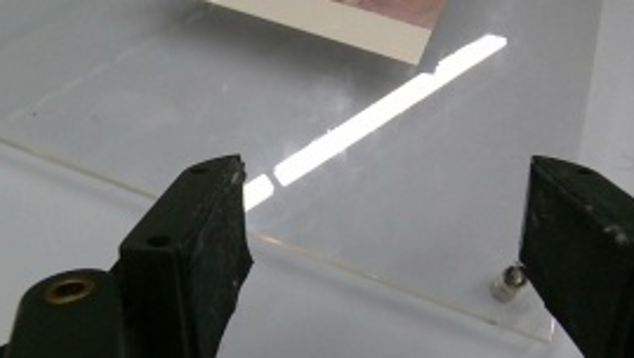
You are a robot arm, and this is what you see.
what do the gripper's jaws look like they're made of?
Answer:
black plastic or coated metal
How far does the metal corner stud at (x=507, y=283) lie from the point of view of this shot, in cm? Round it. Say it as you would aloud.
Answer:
Sixteen centimetres
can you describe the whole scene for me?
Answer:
a robot gripper's dark jaws come in from the bottom left and right, held apart above a clear sheet on a pale grey surface. a bright white strip of light reflects diagonally across the sheet, and a small metal stud sits near its corner by the right jaw. at the top, part of a flat piece with a cream border and a pinkish-brown area is cut off by the edge of the photo.
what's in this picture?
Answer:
two black gripper jaws are open over a clear, shiny sheet with a bright reflection on it, a small metal stud near its corner and part of a pale-edged card or print at the top.
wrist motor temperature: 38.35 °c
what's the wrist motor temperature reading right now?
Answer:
38.35 °c
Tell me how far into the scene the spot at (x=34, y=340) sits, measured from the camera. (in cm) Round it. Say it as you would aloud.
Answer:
Six centimetres
